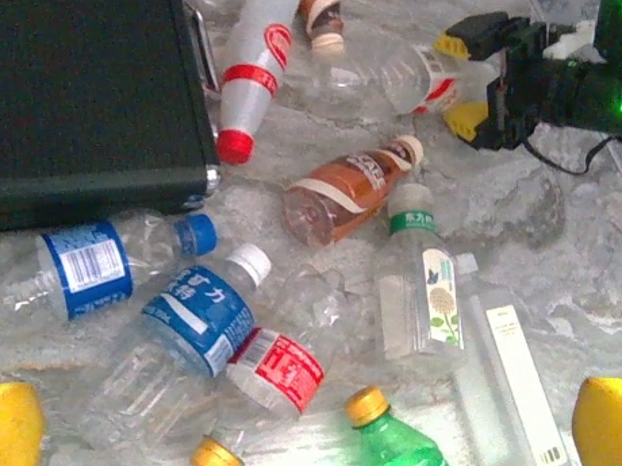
how far away is the spot at pixel (563, 369) from the camera in this shot
A: 21.1 inches
B: 32.1 inches
A
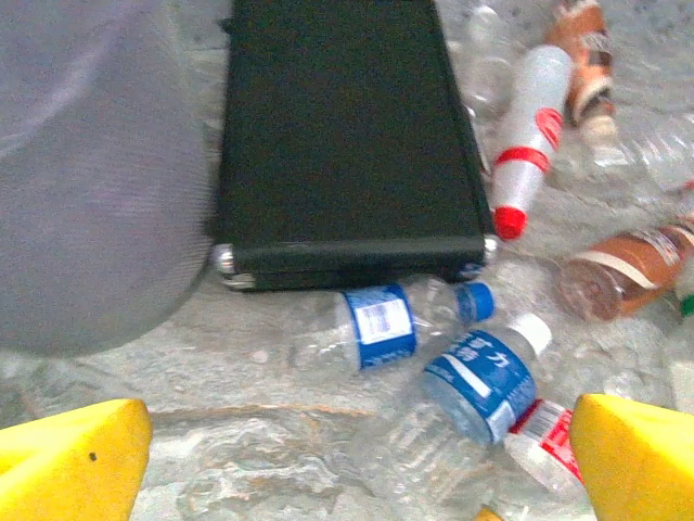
how far away is the spot at pixel (203, 166) from the camera in this shot
A: 24.5 inches
B: 107.6 inches
C: 51.4 inches
D: 11.7 inches
D
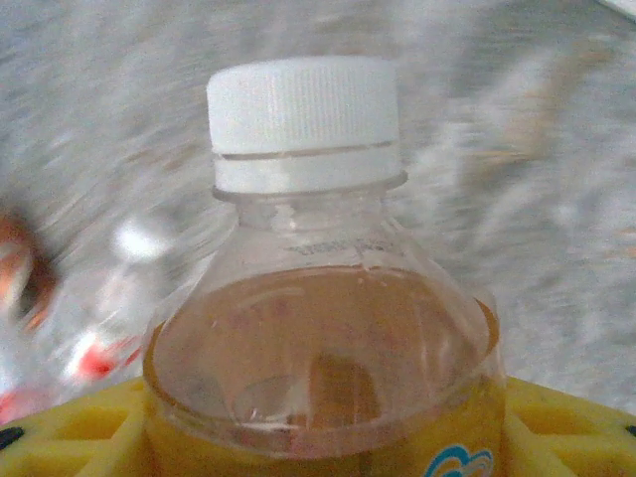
how far away is the spot at pixel (447, 149) from the camera in this shot
A: 7.6 inches
B: 11.7 inches
A
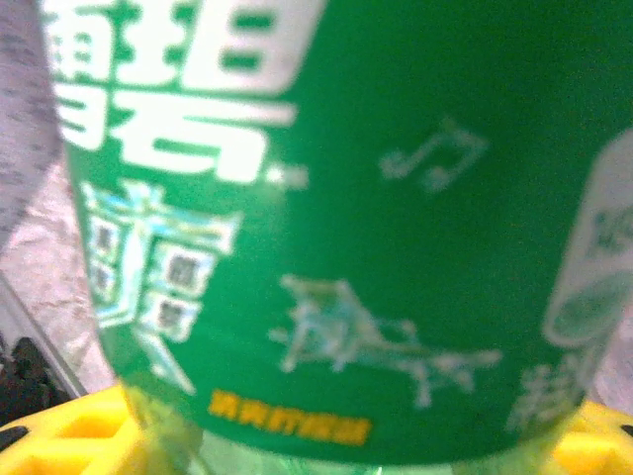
how far away is the spot at pixel (21, 358) from the camera in this shot
A: 37.2 inches
B: 9.7 inches
C: 19.0 inches
D: 5.0 inches
C
